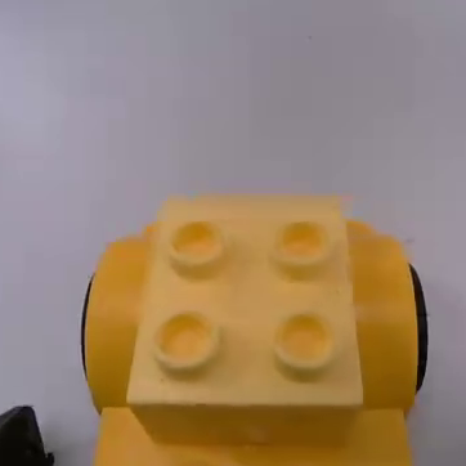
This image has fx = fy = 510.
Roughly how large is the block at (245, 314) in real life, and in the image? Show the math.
Physical size ≈ 4.0 cm
Opposite edges: (245, 197), (245, 442)
Size in pixels = 442 - 197 = 245 px
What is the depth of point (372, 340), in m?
0.08
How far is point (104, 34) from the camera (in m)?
0.19
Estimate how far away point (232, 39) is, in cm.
18.2
